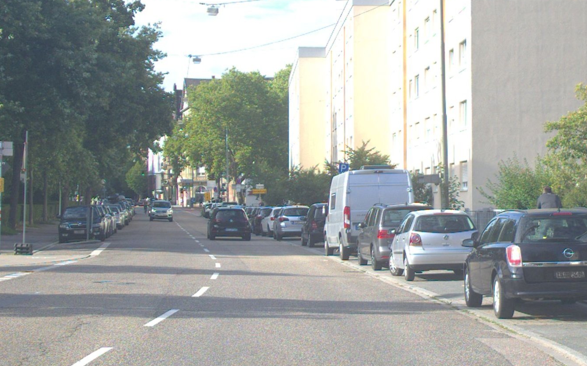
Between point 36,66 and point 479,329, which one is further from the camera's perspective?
point 36,66

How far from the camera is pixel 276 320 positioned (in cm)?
1973

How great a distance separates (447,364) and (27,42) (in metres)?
35.4

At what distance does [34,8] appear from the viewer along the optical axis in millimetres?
46931

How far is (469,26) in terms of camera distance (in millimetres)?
71027

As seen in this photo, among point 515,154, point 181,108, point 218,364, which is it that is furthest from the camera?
point 181,108

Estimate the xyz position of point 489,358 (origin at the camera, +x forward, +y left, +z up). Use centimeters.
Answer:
(1508, -197, -175)

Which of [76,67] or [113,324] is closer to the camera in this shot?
[113,324]

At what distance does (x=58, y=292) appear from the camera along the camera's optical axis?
25.0m

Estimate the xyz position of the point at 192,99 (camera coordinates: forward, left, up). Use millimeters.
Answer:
(73865, 4952, 4074)

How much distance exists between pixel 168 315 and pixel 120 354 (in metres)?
5.62

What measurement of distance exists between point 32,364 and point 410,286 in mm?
16182

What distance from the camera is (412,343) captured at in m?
16.7

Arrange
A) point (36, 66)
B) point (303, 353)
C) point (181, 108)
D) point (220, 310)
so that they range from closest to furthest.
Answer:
point (303, 353), point (220, 310), point (36, 66), point (181, 108)

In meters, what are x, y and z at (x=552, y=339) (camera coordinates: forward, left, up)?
(17.32, -2.99, -1.80)

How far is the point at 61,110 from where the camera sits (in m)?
47.8

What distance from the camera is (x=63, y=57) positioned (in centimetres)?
4861

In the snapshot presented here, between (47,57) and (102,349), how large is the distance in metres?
34.4

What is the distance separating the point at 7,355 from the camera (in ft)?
48.5

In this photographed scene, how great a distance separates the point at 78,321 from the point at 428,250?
1299 centimetres

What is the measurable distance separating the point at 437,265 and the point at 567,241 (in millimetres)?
11099

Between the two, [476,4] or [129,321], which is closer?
[129,321]

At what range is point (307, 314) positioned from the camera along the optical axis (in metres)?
21.0
